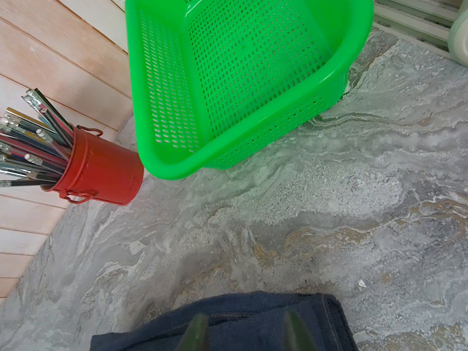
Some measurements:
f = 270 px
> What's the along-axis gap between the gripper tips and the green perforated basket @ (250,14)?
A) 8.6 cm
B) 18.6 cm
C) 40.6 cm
C)
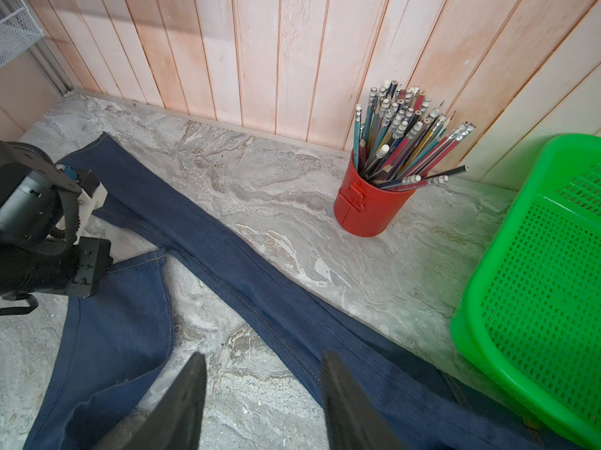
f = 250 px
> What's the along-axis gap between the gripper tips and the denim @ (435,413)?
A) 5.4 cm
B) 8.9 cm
B)
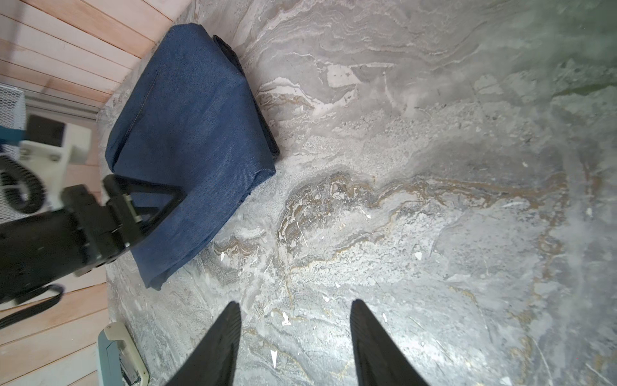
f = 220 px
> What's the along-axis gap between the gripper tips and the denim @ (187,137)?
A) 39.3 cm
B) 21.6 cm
B)
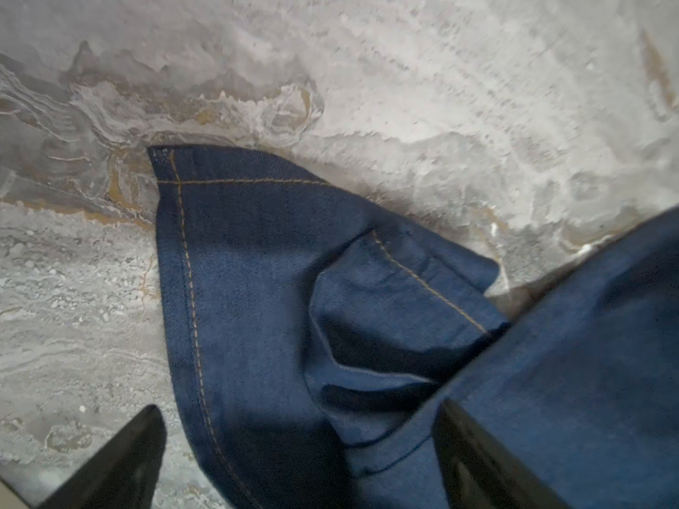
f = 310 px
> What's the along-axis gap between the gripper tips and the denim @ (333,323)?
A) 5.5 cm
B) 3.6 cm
A)
